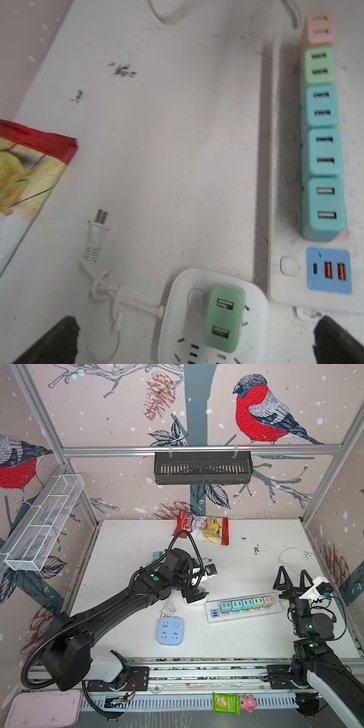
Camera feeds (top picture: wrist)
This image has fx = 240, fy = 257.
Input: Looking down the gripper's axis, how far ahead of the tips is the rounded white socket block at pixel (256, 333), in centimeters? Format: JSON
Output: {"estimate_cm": 7.2}
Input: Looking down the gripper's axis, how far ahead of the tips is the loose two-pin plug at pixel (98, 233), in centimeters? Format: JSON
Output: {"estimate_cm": 18.8}
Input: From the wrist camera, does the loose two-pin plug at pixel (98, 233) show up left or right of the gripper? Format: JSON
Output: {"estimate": "left"}
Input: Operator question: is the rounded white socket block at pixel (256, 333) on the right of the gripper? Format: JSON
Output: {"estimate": true}
